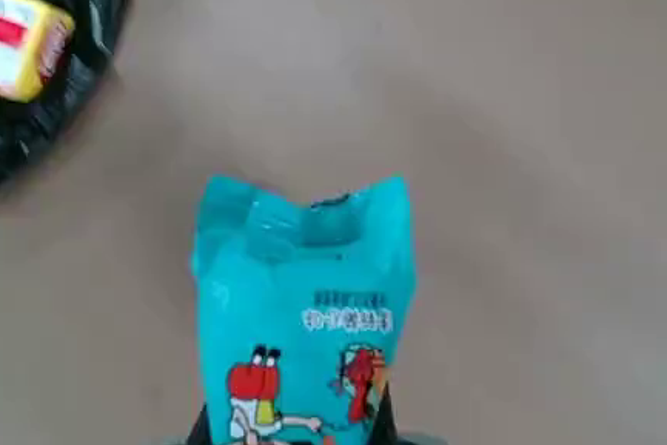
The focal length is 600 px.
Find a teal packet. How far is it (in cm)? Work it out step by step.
Location: (307, 288)
Endpoints: (201, 367), (389, 369)
Size in pixels = sqrt((389 - 201)^2 + (369 - 367)^2) = 188 px
Physical size: about 3.7 cm
Distance from the camera = focal length * physical size / size in pixels = 600 * 3.7 / 188 = 11.8 cm
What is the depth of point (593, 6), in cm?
52.0
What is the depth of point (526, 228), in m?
0.499
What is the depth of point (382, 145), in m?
0.540
